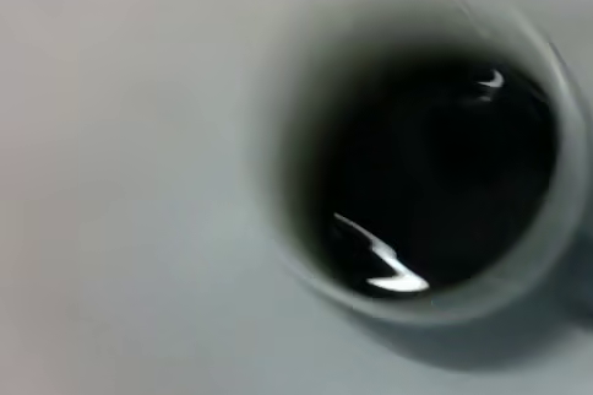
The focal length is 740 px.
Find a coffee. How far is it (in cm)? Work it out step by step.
Pixel: (436, 149)
Edge pixels: (434, 49), (434, 290)
Span in pixels = 290 − 49 = 241 px
Physical span ≈ 9.6 cm
Distance from the camera = focal length × physical span ÷ span in pixels = 740 × 9.6 ÷ 241 = 29.5 cm
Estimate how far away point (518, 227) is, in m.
0.269
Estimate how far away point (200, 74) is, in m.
0.320
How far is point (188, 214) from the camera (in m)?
0.309
